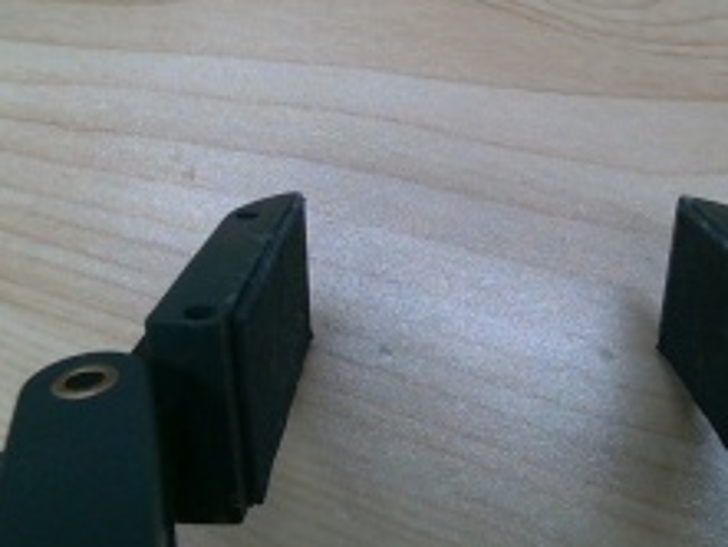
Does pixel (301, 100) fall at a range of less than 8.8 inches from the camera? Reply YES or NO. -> YES
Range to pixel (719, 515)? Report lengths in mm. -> approximately 95 millimetres
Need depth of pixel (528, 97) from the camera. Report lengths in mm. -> approximately 127 millimetres
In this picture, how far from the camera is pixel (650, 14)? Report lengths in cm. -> approximately 13.4 centimetres
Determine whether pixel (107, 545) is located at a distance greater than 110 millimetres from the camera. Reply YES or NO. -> NO
